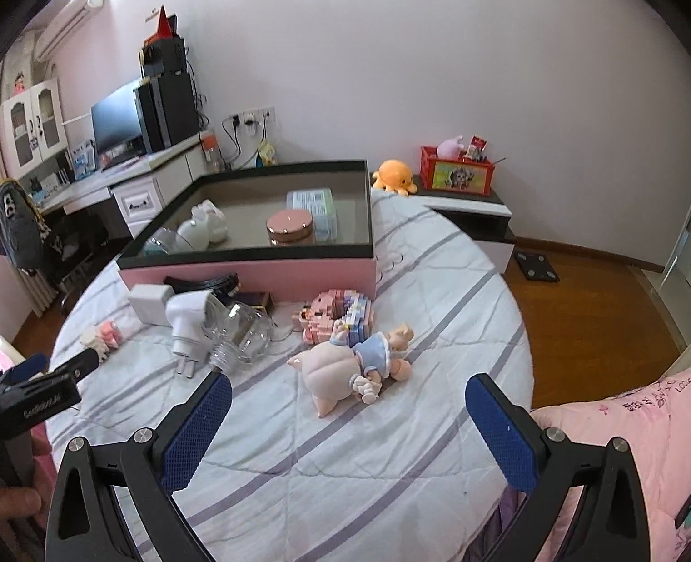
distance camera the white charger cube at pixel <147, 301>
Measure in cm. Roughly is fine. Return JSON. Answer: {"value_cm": 22}
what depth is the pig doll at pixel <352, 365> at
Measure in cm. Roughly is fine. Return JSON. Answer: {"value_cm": 17}
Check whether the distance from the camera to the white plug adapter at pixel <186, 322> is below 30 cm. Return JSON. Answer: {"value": true}
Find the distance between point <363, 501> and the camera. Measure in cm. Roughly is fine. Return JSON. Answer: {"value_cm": 12}
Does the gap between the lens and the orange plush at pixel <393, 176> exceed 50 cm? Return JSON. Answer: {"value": true}
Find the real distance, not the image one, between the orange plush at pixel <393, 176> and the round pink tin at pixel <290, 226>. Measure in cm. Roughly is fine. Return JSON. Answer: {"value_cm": 97}
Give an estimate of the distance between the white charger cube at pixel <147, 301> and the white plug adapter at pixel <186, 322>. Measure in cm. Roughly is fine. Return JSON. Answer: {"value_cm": 7}
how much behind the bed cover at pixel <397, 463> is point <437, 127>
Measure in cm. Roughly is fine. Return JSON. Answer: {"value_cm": 105}
